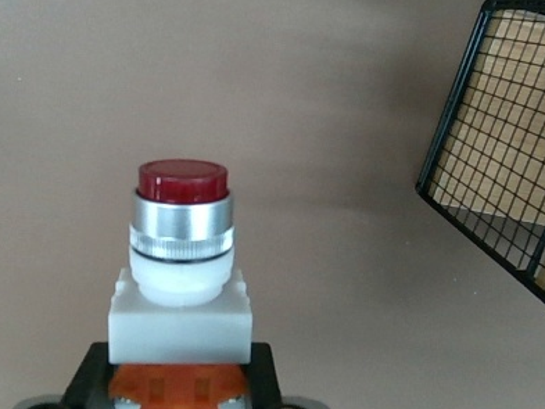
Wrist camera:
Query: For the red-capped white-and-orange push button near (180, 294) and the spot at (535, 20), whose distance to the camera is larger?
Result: the spot at (535, 20)
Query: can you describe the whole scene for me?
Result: a push button with a dark red cap, a silver metal ring and a white body sits at the lower left, with orange and black parts below it. a black wire mesh container with something tan showing through it is partly in view at the upper right. the background is a plain, smooth greyish-beige surface with soft shadows.
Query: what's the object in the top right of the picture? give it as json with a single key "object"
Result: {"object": "black wire mesh basket"}
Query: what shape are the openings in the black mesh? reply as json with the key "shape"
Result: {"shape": "square"}
